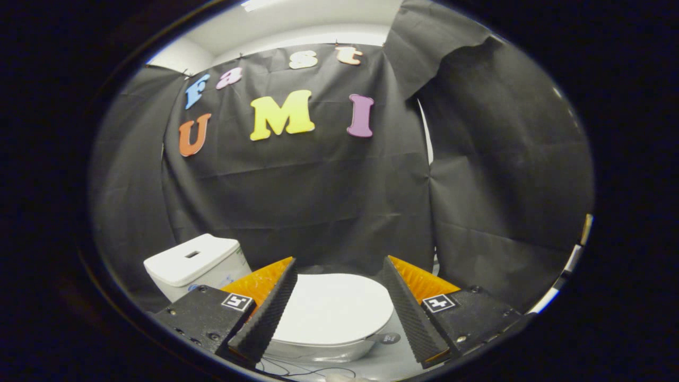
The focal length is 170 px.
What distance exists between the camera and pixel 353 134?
925mm

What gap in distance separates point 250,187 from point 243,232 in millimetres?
378

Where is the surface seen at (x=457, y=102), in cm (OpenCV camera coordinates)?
(46.7, -43.6, 48.2)

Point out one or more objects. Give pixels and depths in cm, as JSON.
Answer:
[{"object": "round white plastic toilet lid", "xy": [331, 307], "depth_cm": 40.2}]

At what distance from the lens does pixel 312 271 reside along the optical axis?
1.119 meters

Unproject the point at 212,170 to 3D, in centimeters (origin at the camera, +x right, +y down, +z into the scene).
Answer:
(-89.3, -18.3, 89.5)

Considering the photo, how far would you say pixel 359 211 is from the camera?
3.551ft

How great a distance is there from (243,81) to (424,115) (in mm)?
1198

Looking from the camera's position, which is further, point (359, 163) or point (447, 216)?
point (359, 163)

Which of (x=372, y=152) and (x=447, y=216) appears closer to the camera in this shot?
(x=447, y=216)

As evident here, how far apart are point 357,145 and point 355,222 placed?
0.557 metres

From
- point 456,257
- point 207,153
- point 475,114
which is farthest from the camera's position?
point 207,153

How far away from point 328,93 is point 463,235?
1.145 metres

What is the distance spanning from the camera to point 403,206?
0.996m

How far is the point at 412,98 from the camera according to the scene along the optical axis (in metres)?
0.755

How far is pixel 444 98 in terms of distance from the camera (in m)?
0.542

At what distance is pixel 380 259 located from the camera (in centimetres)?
109.4

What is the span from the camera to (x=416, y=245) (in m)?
0.951
